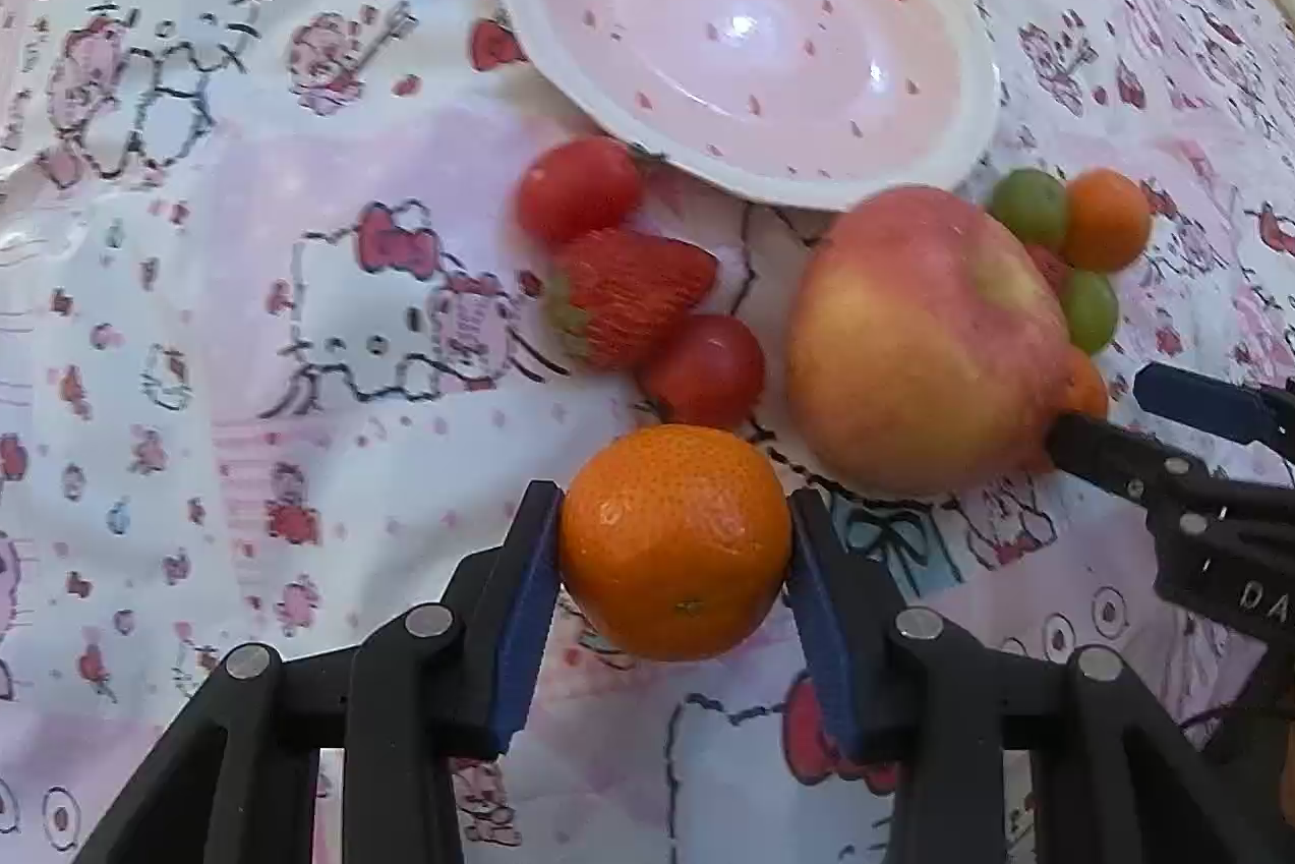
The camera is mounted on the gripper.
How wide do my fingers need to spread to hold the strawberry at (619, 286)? My estimate is 0.036 m.
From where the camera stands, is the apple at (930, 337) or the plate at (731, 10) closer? The nearer one is the apple.
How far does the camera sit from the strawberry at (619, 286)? Roughly 0.146 m.
